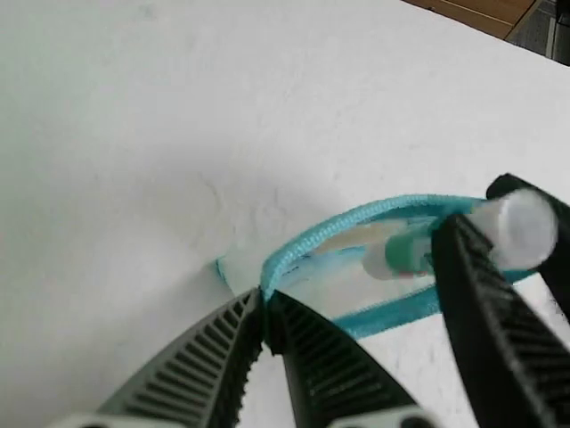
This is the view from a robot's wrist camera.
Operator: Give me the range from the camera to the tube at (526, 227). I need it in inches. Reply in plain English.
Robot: Roughly 4.5 inches.
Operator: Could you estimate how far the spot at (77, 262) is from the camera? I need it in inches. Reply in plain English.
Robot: Looks like 12.4 inches.
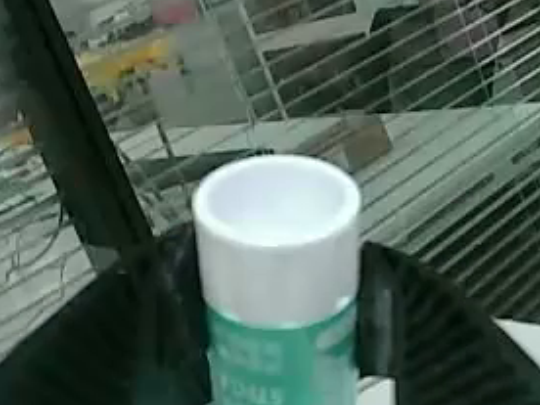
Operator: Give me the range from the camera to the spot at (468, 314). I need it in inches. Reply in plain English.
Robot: Roughly 4.2 inches.
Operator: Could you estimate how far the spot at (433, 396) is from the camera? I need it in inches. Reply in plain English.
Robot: Looks like 3.8 inches.
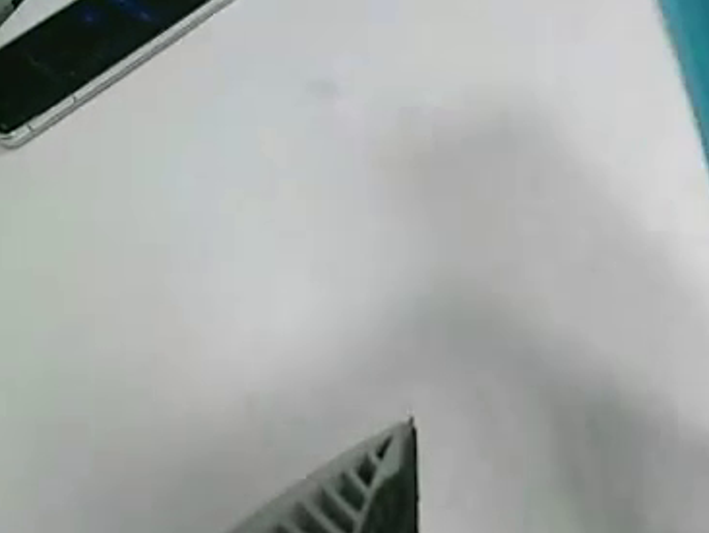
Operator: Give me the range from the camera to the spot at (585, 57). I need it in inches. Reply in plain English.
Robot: Roughly 18.5 inches.
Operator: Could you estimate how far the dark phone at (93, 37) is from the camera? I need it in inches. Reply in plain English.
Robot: Looks like 22.1 inches.
